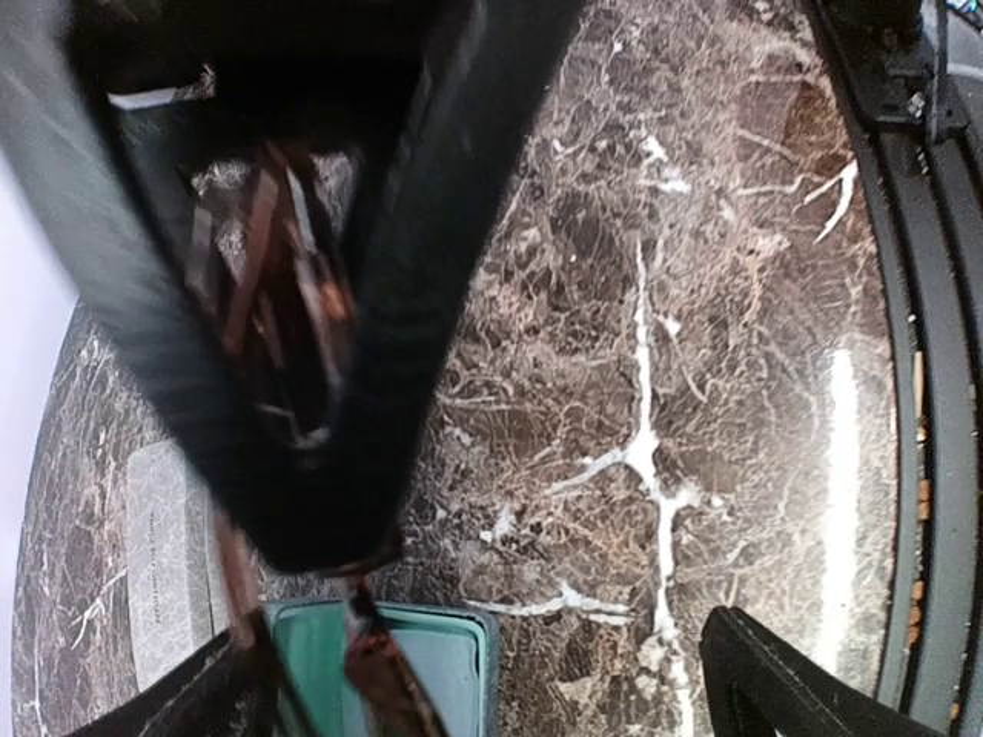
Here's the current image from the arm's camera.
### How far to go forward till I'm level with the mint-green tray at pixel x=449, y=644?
Something like 81 millimeters.

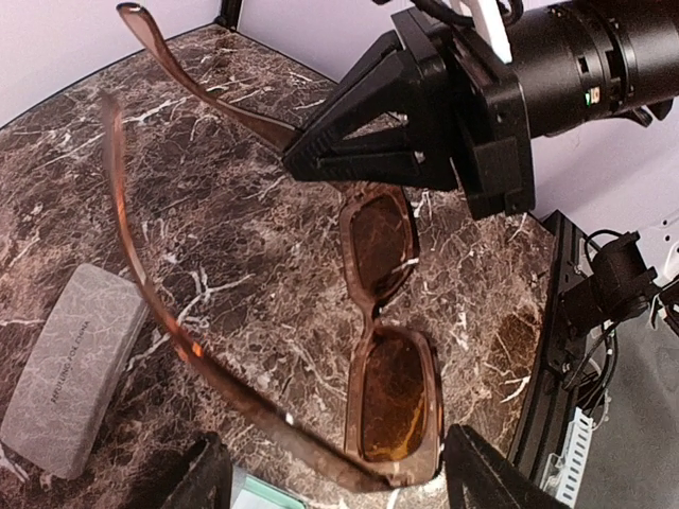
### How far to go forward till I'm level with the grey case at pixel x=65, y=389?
Something like 78 millimeters.

